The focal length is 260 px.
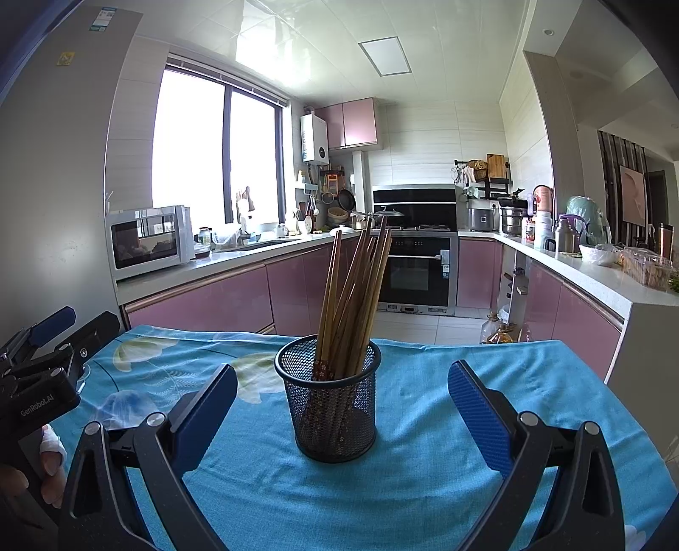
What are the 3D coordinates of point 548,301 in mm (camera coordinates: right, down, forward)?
(792, 33, 760)

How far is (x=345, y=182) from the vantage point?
284.1cm

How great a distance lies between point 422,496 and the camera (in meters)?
0.154

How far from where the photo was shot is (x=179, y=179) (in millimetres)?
1322

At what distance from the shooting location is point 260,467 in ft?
0.640

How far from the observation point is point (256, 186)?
2092 millimetres

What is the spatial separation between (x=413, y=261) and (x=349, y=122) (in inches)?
65.54

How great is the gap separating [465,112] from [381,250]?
9.778 feet

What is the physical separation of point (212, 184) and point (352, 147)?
162.4 centimetres

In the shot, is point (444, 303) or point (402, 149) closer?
point (444, 303)

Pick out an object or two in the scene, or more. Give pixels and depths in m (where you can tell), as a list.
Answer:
- blue floral cloth (425,488): 0.163 m
- chopsticks (352,297): 0.246 m
- mesh cup (331,407)

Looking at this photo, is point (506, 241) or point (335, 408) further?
point (506, 241)

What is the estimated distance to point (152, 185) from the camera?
106.3cm

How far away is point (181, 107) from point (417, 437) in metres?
2.035

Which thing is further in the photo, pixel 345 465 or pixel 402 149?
pixel 402 149

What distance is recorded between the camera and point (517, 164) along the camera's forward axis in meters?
1.837

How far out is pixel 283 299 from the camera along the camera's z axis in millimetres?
1383

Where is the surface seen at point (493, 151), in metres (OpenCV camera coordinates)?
(1.632, -1.511, 2.127)
